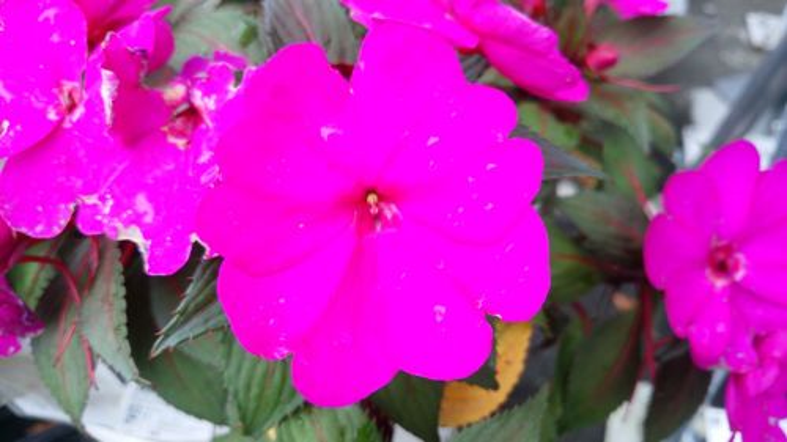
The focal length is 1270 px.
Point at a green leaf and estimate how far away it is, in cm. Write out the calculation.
Position in the image: (178, 362)
Opposite edges: (128, 269), (219, 423)
Span in pixels = √((219 − 128)² + (423 − 269)²) = 179 px
Physical span ≈ 3.9 cm
Depth = focal length × physical span / span in pixels = 1270 × 3.9 / 179 = 27.7 cm
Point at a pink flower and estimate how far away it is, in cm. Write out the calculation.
Position in the image: (373, 216)
Opposite edges: (367, 36), (383, 383)
Span in pixels = √((383 − 367)² + (383 − 36)²) = 347 px
Physical span ≈ 5.6 cm
Depth = focal length × physical span / span in pixels = 1270 × 5.6 / 347 = 20.5 cm
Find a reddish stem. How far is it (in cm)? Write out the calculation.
Position in the image: (62, 272)
Opposite edges: (25, 255), (81, 298)
Span in pixels = √((81 − 25)² + (298 − 255)²) = 71 px
Physical span ≈ 1.4 cm
Depth = focal length × physical span / span in pixels = 1270 × 1.4 / 71 = 25.0 cm
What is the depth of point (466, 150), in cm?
20.4
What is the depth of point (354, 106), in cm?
20.3
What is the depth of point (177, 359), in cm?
27.7
